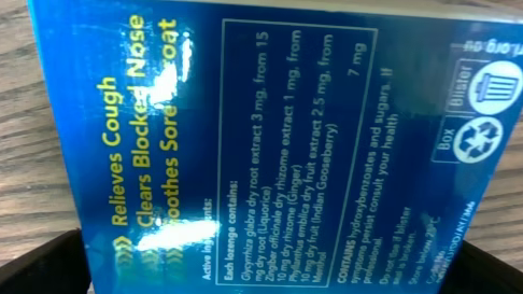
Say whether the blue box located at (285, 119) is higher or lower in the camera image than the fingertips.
higher
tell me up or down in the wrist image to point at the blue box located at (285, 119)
up
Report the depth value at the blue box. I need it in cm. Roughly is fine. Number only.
6
